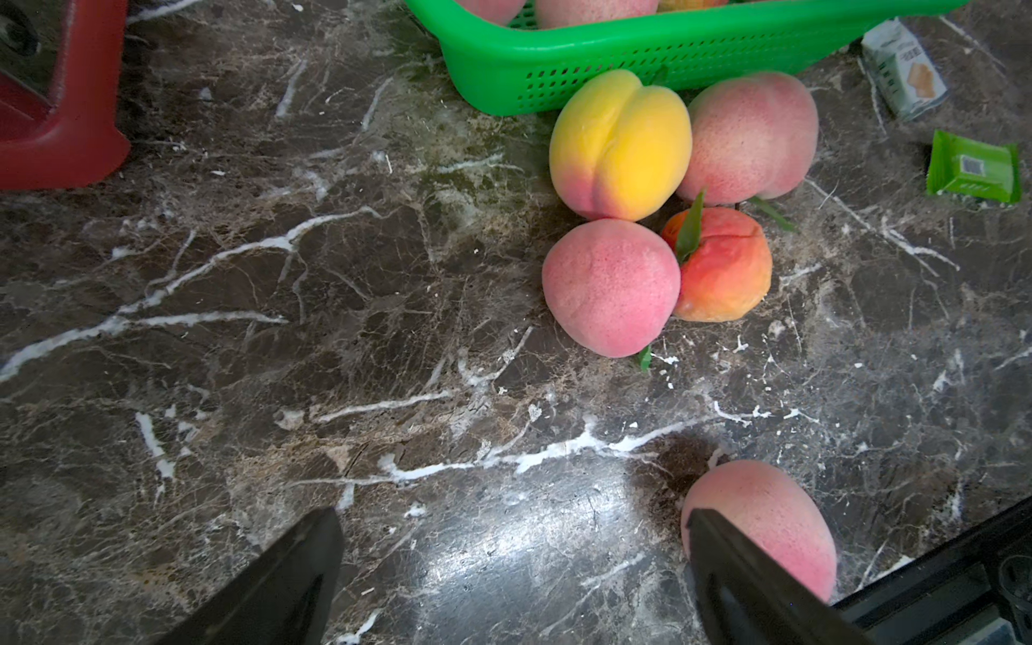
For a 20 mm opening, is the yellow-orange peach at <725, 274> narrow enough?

No.

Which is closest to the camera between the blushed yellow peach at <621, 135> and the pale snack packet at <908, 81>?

The blushed yellow peach.

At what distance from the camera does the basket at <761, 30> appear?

188 mm.

